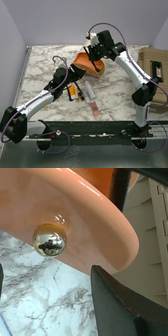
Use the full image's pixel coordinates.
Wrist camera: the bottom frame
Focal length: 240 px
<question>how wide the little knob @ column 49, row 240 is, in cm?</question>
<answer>2.2 centimeters.</answer>
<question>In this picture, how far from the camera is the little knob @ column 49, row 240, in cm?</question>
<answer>15.2 centimeters.</answer>
